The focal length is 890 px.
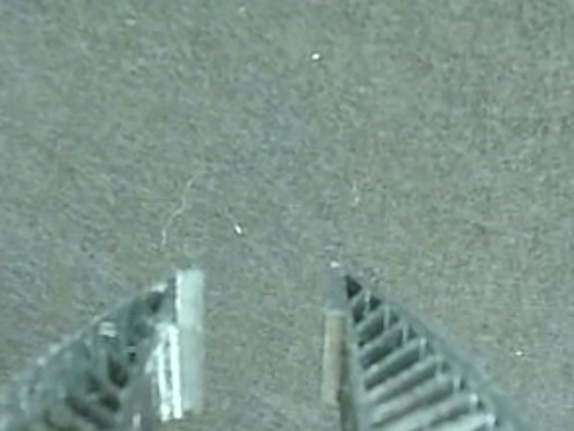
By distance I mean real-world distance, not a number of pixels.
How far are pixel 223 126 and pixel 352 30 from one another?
0.114 feet

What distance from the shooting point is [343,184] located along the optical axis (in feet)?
0.649

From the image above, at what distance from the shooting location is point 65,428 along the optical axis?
9.6cm

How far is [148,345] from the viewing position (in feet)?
0.378

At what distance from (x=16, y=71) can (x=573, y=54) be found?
4.66 inches

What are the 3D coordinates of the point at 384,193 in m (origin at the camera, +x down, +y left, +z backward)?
(-0.005, -0.022, -0.198)

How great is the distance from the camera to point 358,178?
19.7 centimetres

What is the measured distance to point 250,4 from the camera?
18.6 centimetres

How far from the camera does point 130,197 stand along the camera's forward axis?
0.198 m

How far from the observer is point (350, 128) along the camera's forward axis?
194 millimetres

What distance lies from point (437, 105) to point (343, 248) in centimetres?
3.8

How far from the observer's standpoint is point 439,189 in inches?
7.81

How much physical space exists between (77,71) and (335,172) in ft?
0.196

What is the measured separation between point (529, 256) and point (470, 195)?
2.0 cm

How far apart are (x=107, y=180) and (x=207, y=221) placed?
0.94 inches

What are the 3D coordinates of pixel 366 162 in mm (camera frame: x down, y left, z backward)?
(-12, -18, -196)

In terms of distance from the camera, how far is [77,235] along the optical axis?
20.0 centimetres

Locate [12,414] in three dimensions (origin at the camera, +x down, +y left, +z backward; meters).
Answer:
(0.021, 0.029, -0.097)
